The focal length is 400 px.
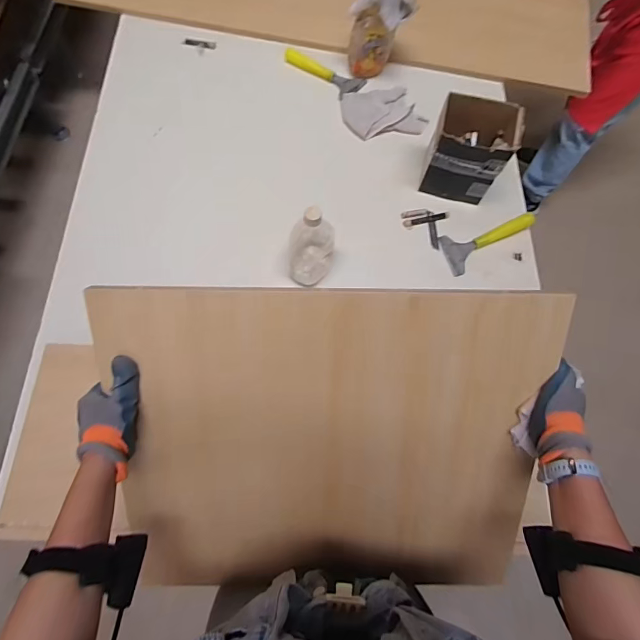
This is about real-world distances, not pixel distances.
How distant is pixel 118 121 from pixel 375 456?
94.9cm

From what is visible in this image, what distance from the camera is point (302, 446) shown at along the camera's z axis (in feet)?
1.740

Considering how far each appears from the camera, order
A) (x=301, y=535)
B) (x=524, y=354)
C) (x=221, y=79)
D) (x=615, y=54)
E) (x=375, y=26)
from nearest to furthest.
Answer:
1. (x=524, y=354)
2. (x=301, y=535)
3. (x=375, y=26)
4. (x=221, y=79)
5. (x=615, y=54)

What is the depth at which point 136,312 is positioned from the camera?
0.478m

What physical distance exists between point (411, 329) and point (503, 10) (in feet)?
4.569

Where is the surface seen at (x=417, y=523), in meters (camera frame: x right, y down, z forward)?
(0.143, 0.298, 0.584)

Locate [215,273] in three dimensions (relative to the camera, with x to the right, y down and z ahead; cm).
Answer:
(-24.8, -11.0, 94.1)

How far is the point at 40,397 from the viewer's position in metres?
0.742

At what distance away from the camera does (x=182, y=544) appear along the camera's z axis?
24.92 inches

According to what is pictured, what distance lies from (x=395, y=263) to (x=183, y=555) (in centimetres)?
66.1

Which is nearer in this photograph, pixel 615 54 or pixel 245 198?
pixel 245 198

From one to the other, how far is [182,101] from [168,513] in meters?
0.948

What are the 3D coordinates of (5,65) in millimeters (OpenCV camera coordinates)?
(-1209, -981, 1530)

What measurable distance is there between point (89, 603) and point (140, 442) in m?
0.191

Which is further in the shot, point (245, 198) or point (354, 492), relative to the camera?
point (245, 198)

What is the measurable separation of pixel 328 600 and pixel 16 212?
189.0 cm

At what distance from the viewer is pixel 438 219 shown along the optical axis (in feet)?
2.976

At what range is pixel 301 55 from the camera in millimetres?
1013

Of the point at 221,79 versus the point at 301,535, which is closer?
the point at 301,535

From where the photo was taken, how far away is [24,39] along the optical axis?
158.3cm

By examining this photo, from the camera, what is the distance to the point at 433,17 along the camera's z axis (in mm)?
1456

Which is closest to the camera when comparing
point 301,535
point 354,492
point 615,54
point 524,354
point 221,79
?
point 524,354

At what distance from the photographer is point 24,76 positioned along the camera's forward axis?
1.585 metres
